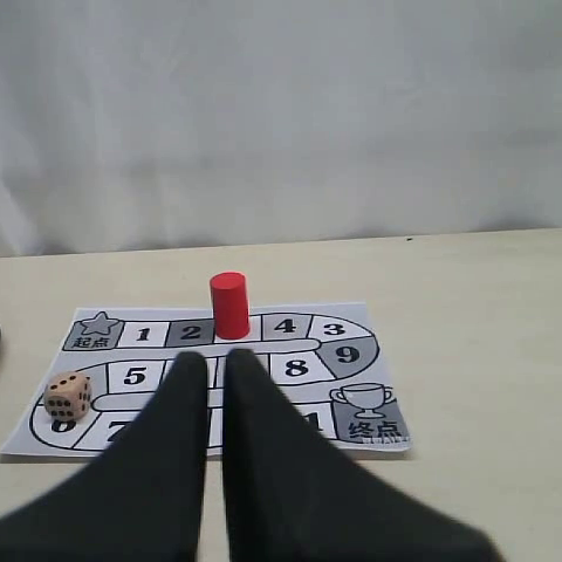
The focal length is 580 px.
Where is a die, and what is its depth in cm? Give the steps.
Pixel: (69, 389)
Endpoints: (67, 372), (67, 420)
Apparent span = 420 − 372 = 48 px
True span ≈ 3.7 cm
Distance from the camera = focal length × true span ÷ apparent span = 580 × 3.7 ÷ 48 = 44.7 cm
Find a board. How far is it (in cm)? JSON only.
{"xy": [319, 350], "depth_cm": 50.8}
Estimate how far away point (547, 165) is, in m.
0.663
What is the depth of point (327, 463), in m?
0.074
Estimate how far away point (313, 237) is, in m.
0.731
